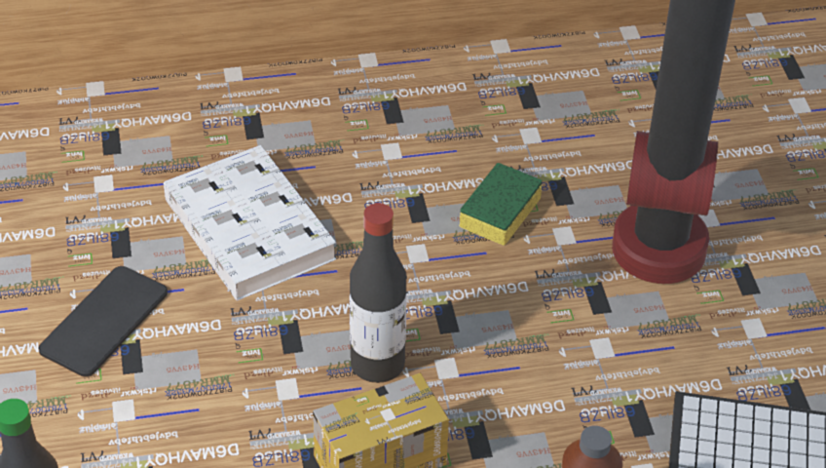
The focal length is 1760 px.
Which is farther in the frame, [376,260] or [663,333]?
[663,333]

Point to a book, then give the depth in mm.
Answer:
(249, 222), 2043 mm

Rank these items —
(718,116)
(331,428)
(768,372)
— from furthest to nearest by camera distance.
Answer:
(718,116) > (768,372) > (331,428)

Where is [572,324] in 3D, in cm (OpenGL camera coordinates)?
(17.9, -10.1, -198.2)

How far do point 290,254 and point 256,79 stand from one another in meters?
0.34

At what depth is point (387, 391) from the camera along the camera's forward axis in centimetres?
181.0

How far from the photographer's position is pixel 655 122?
6.187 ft

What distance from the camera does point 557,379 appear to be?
1925 mm

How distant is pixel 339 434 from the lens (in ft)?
5.81

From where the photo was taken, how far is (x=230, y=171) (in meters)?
2.10

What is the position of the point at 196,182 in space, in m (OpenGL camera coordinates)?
(-0.257, 0.061, -2.088)

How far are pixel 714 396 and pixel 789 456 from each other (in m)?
0.11

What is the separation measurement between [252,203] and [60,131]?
0.29 m

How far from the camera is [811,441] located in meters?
1.85

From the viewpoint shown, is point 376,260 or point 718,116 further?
point 718,116

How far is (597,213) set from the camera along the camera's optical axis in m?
2.11

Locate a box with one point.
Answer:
(383, 428)

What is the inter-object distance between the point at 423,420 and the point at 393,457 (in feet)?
0.16

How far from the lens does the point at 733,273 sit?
204.1cm
